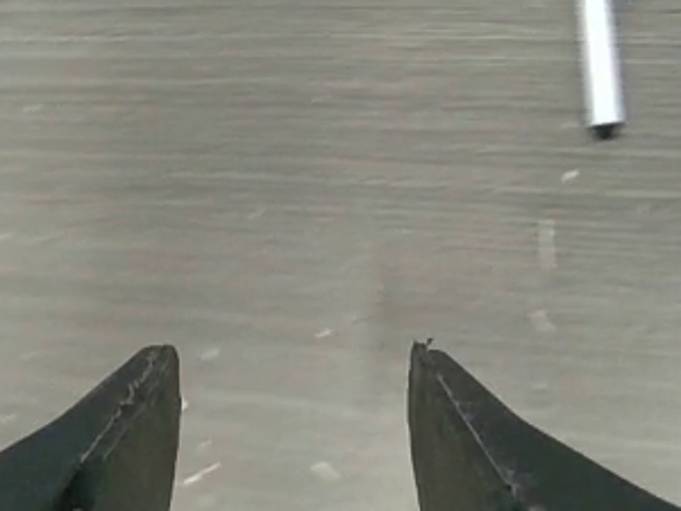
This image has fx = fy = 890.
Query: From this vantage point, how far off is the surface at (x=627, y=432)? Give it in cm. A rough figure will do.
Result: 31
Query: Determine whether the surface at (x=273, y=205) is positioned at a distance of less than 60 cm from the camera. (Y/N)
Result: Y
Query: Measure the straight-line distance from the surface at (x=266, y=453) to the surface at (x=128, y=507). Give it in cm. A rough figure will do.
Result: 23
